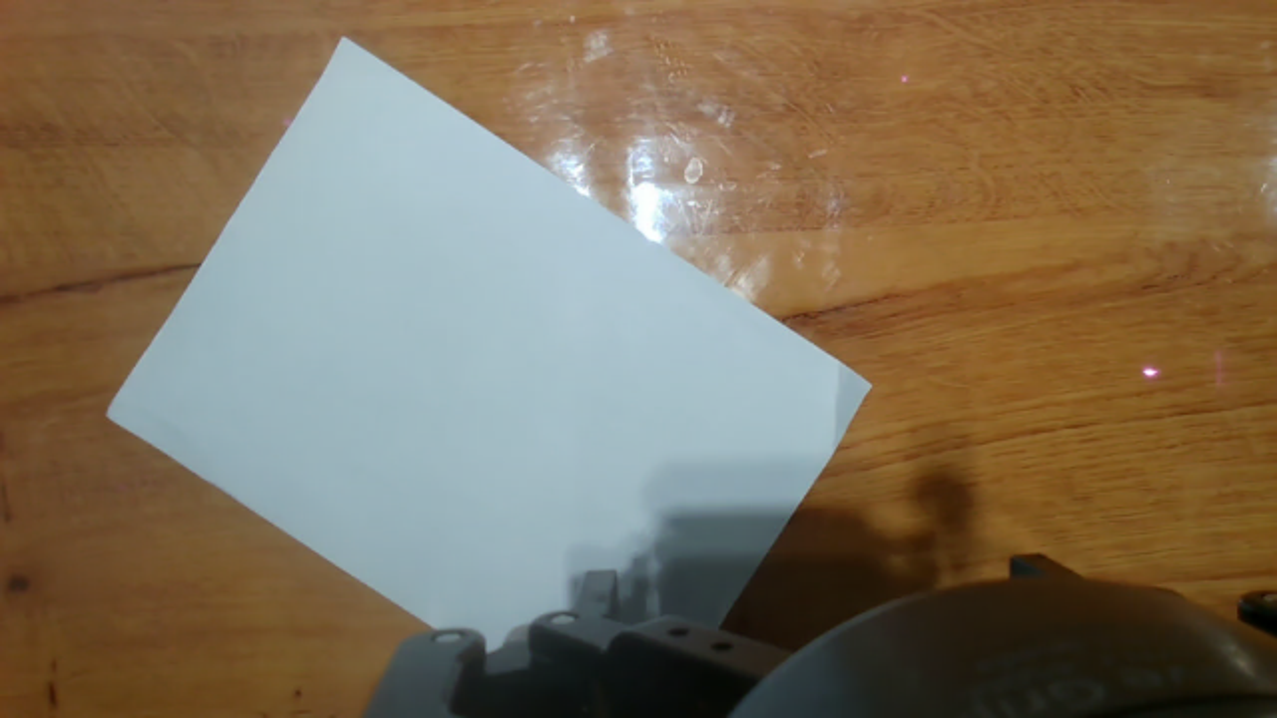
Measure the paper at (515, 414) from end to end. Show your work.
Physical size ≈ 29.6 cm
Edges: (226, 227), (752, 567)
Size in pixels = sqrt((752 - 226)^2 + (567 - 227)^2) = 626 px
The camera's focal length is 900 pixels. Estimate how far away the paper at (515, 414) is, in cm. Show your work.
Depth = focal length * physical size / size in pixels = 900 * 29.6 / 626 = 42.6 cm
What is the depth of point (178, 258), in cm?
42.7
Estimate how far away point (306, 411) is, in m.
0.429
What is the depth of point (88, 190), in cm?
42.6
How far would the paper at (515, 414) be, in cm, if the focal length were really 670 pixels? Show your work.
Depth = focal length * physical size / size in pixels = 670 * 29.6 / 626 = 31.7 cm
